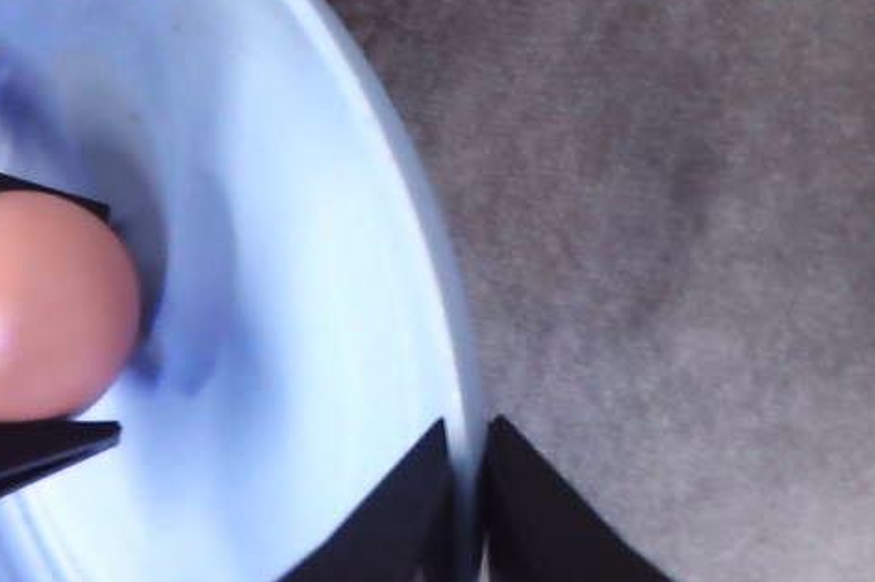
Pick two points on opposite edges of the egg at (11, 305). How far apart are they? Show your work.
True size ≈ 4.5 cm
Opposite edges: (11, 191), (11, 419)
Size in pixels = 419 − 191 = 228 px
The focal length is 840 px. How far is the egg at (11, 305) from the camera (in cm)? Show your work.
Depth = focal length × true size ÷ size in pixels = 840 × 4.5 ÷ 228 = 16.6 cm
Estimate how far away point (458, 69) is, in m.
0.261
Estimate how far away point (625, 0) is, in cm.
22.8
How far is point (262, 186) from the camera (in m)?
0.159
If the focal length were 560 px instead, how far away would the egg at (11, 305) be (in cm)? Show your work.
Depth = focal length × true size ÷ size in pixels = 560 × 4.5 ÷ 228 = 11.1 cm
